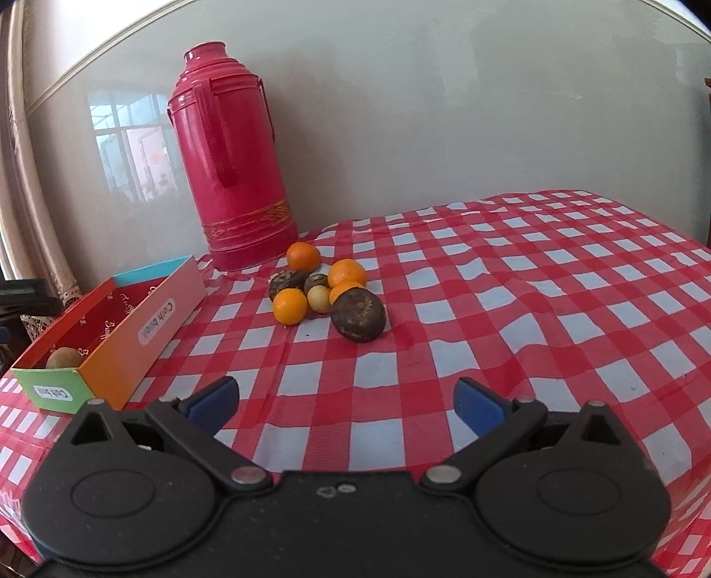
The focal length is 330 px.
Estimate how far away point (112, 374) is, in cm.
22.6
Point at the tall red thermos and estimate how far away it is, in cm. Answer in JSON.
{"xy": [233, 156], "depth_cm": 40.0}
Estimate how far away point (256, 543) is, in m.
0.039
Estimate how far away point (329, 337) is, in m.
0.272
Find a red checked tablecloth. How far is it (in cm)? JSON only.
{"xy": [533, 289], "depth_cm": 25.1}
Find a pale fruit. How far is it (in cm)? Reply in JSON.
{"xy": [319, 298], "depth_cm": 29.7}
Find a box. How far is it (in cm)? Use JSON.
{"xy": [133, 338], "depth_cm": 26.0}
